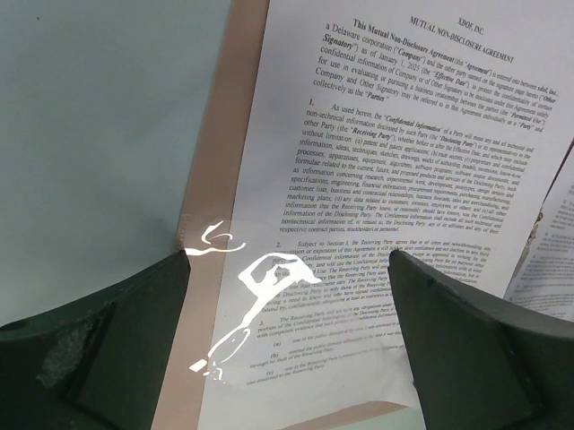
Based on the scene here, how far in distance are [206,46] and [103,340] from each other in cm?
9.4

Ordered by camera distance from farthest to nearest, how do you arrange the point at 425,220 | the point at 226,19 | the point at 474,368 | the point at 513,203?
the point at 513,203 > the point at 425,220 > the point at 226,19 > the point at 474,368

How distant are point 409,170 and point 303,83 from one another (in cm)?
7.9

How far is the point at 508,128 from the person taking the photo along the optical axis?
21.0 cm

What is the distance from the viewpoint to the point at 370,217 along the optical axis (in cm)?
18.5

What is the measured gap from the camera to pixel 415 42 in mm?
153

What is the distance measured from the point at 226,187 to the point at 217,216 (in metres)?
0.013

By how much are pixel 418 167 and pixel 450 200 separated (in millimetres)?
41

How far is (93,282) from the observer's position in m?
0.131

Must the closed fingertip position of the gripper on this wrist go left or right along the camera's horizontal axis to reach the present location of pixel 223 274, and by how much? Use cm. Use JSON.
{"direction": "left", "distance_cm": 2.8}

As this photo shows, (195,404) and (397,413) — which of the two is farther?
(397,413)

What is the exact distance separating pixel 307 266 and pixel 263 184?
0.176 ft

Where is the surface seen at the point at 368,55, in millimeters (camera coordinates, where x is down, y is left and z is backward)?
(-68, -33, -145)

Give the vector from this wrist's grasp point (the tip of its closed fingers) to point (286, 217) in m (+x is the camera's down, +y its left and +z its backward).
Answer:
(-0.018, 0.000, -0.010)

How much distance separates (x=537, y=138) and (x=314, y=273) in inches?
6.97

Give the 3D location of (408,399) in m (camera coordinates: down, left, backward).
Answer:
(0.157, -0.102, -0.300)

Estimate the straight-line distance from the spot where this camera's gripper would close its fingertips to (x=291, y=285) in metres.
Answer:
0.034

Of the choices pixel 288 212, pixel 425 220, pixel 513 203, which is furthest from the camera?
pixel 513 203

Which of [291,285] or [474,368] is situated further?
[291,285]

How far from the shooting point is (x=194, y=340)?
0.539 feet

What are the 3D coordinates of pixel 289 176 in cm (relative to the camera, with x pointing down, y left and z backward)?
(-1.8, 0.0, -15.2)

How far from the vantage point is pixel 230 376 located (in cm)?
18.6

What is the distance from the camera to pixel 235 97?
127mm

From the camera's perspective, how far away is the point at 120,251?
13.1 cm

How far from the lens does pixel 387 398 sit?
281 millimetres

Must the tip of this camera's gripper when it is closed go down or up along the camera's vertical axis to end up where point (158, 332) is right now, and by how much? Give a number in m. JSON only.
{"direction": "down", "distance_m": 0.021}

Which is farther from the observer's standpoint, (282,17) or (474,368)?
(282,17)
